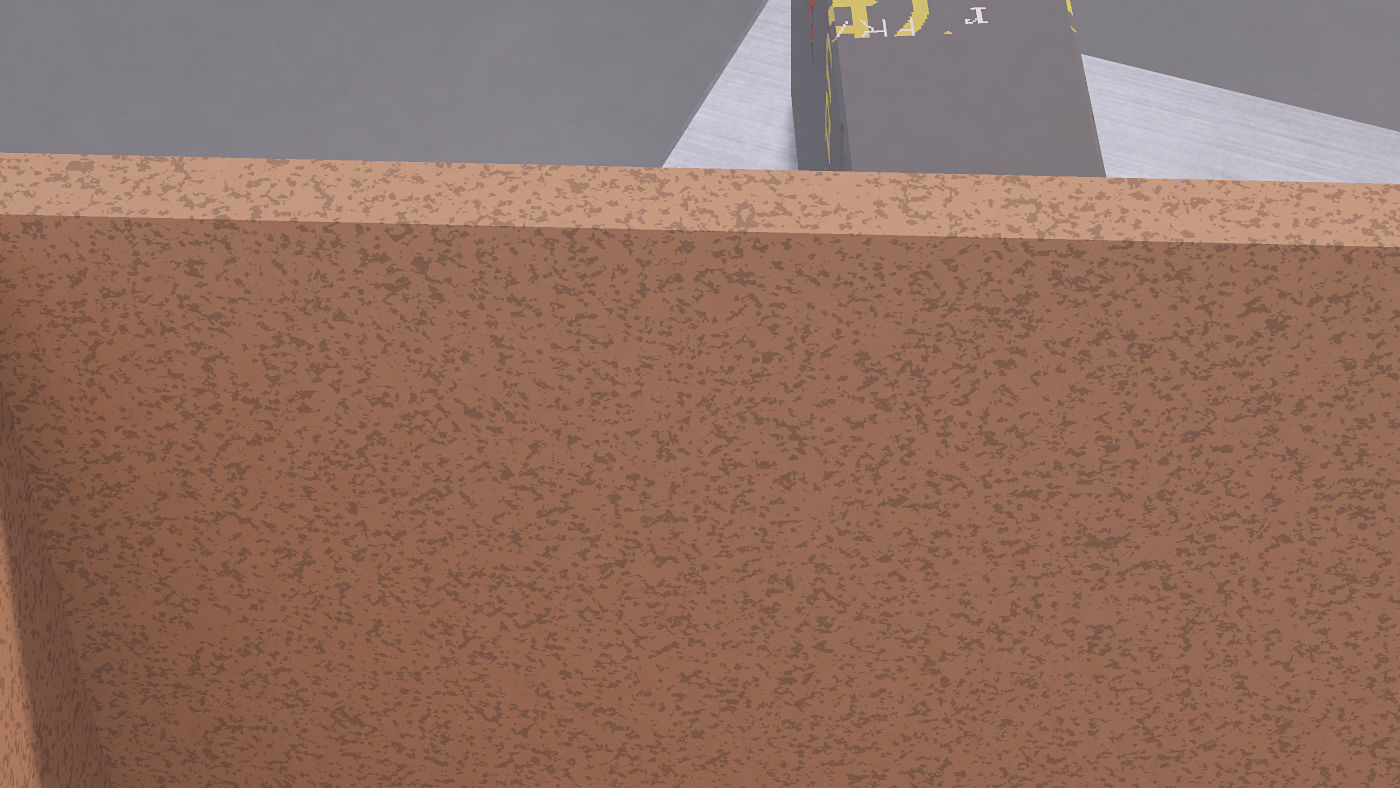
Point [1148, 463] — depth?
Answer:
It's 32.4 centimeters away.
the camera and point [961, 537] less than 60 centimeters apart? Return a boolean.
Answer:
True
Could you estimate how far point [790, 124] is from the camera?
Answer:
It's about 57.3 centimeters away.
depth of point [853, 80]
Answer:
Approximately 44.1 centimeters.
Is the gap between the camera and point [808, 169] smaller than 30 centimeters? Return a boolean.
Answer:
False
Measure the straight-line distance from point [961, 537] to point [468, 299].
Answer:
That's roughly 6.5 centimeters.
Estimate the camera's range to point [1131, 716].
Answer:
Approximately 35.7 centimeters.
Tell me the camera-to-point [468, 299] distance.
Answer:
About 31.2 centimeters.
